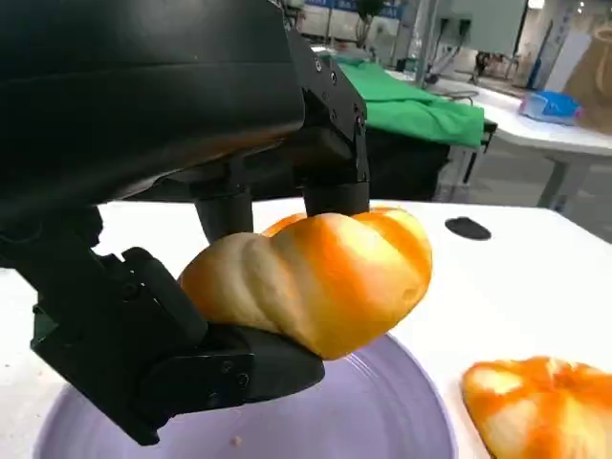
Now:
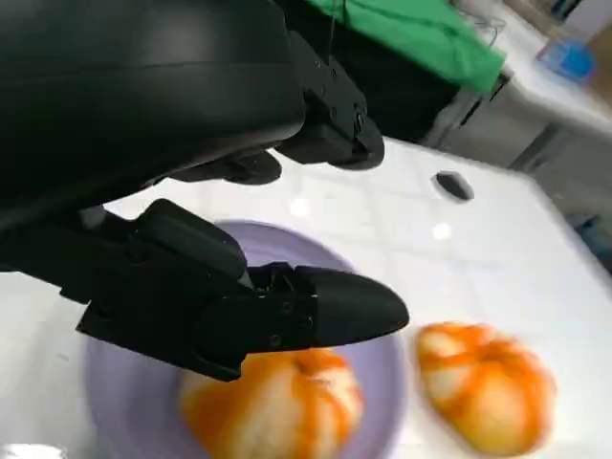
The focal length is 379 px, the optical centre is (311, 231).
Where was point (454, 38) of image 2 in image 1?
[430, 107]
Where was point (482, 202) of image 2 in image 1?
[503, 237]
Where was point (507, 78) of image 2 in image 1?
[493, 128]
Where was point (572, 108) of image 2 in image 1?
[569, 142]
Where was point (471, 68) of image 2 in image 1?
[455, 126]
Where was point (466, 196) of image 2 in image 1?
[483, 235]
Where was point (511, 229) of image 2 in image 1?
[544, 259]
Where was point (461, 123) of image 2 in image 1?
[464, 181]
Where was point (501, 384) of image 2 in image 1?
[582, 412]
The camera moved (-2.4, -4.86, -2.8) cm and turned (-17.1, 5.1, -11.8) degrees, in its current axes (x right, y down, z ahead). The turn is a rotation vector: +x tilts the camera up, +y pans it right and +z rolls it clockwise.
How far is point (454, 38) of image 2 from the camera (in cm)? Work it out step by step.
In image 1: (430, 107)
Lens distortion: small
Without the rotation = (430, 107) rotated by (17.1, -5.1, 11.8) degrees = (446, 0)
Parallax in y = 0 - 38 = -38 px
Pixels from centre = 0 - 231 = -231 px
Depth = (focal length × move down - pixels from centre × move ahead) / parallax = (379 × (-4.86) - (-231) × (-2.8)) / (-38) = (-1841.94 - 646.8) / (-38) = -2488.74 / (-38) = 65.5 cm
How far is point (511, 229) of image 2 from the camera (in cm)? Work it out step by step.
In image 1: (544, 259)
Lens distortion: small
Without the rotation = (544, 259) rotated by (17.1, -5.1, 11.8) degrees = (502, 189)
Parallax in y = 189 - 229 = -40 px
Pixels from centre = 189 - 231 = -42 px
Depth = (focal length × move down - pixels from centre × move ahead) / parallax = (379 × (-4.86) - (-42) × (-2.8)) / (-40) = (-1841.94 - 117.6) / (-40) = -1959.54 / (-40) = 49.0 cm
